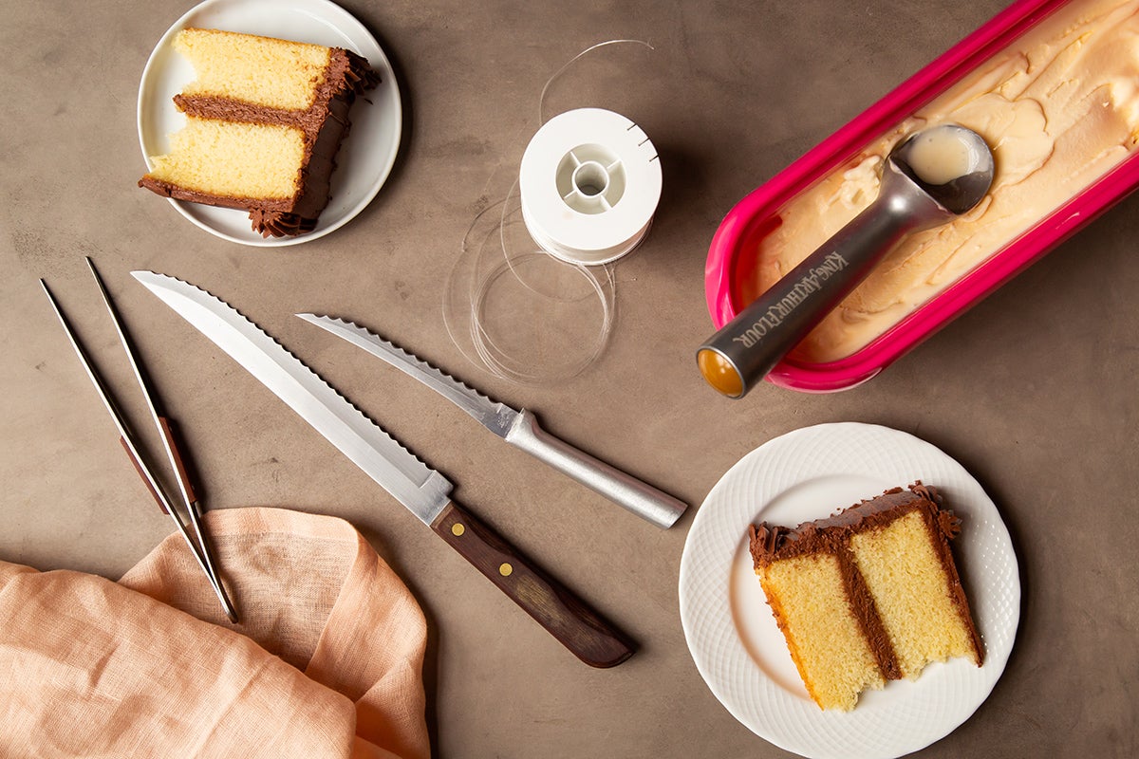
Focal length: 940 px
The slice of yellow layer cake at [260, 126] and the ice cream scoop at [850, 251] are 32 cm apart.
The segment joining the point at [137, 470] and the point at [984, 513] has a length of 47 cm.
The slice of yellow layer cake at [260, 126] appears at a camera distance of 51 cm.
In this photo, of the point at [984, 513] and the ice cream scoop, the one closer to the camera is the ice cream scoop.
